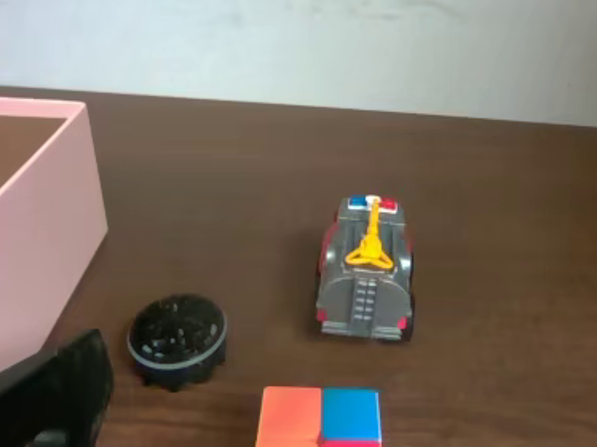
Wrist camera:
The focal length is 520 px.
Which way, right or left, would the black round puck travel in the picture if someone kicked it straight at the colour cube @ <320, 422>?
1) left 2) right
2)
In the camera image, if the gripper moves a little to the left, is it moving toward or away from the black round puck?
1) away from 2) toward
2)
